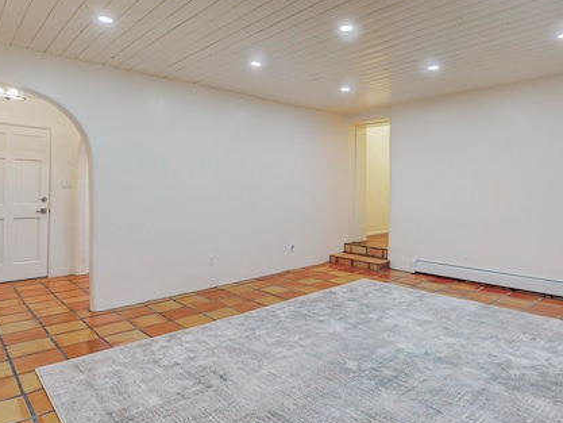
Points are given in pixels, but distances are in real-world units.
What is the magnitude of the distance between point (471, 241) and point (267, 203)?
2.77 m

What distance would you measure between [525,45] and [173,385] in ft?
12.9

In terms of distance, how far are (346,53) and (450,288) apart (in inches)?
124

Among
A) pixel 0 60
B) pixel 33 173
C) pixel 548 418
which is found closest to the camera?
pixel 548 418

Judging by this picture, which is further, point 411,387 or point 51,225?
point 51,225

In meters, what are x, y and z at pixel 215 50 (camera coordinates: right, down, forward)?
(-0.61, -1.48, 3.38)

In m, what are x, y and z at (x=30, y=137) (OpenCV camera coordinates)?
(-3.42, -1.02, 4.96)

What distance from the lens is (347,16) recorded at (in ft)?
8.98

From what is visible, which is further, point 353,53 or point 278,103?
point 278,103

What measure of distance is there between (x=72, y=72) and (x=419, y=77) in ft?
12.2

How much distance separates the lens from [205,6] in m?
2.52

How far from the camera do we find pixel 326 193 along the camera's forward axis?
20.7 feet

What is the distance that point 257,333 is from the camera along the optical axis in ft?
10.8

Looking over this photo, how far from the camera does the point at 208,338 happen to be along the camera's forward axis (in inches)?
124

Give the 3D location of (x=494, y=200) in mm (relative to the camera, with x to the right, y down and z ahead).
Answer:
(2687, -154, 4979)

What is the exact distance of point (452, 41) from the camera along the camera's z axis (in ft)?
10.6

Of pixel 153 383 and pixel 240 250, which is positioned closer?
pixel 153 383

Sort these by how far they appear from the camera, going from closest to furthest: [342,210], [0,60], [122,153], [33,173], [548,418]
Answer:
[548,418] < [0,60] < [122,153] < [33,173] < [342,210]

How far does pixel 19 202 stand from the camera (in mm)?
4916

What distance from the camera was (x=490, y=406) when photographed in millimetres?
2280

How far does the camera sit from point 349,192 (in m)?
6.74

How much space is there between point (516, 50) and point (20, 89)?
4544 mm

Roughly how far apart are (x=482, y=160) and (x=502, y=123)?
0.50 metres
